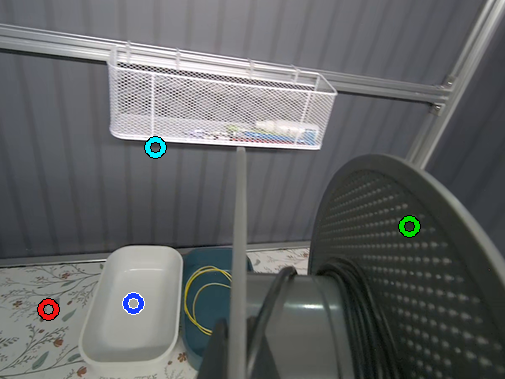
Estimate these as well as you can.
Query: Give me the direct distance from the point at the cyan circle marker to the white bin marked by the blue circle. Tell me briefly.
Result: Around 31.8 cm.
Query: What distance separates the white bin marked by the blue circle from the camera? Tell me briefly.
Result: 60.6 cm.
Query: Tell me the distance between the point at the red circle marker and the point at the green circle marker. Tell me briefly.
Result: About 68.6 cm.
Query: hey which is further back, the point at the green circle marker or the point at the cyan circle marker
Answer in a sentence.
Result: It's the point at the cyan circle marker.
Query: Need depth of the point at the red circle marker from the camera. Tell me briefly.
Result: About 56.2 cm.
